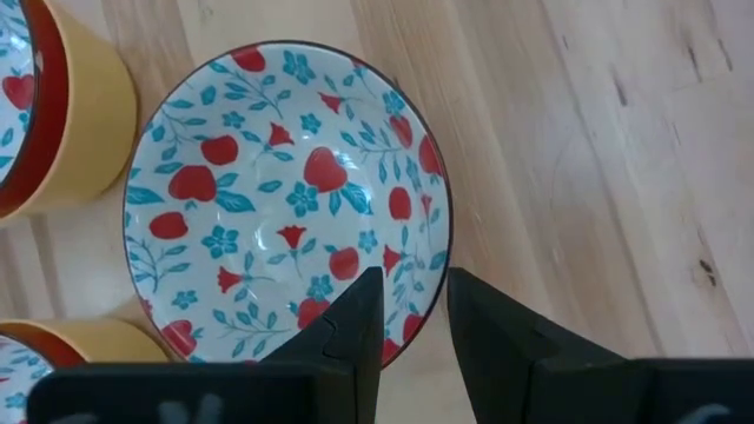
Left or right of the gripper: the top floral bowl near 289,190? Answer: left
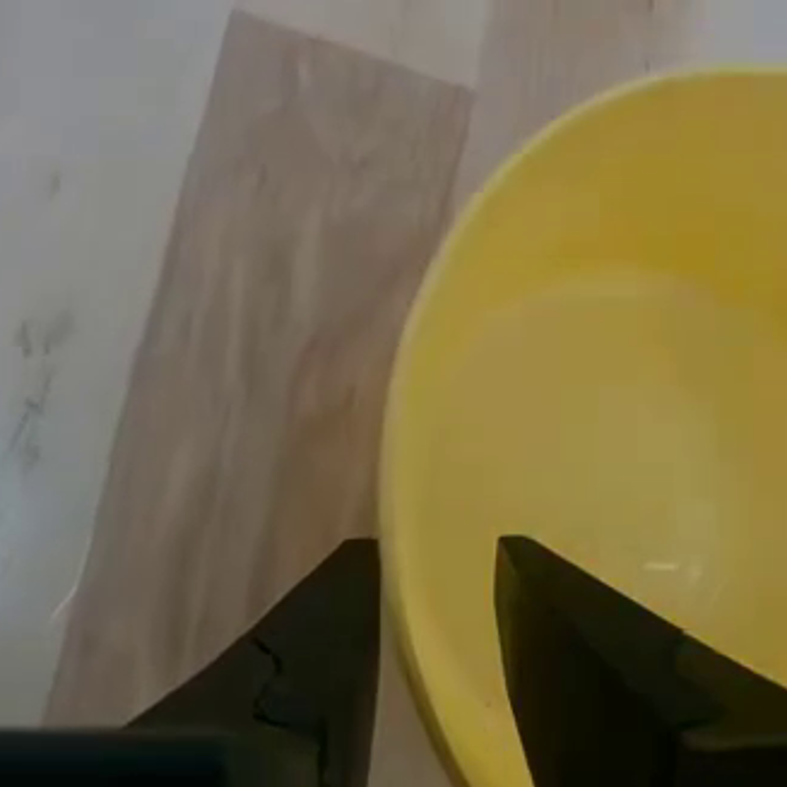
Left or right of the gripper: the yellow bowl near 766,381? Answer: right
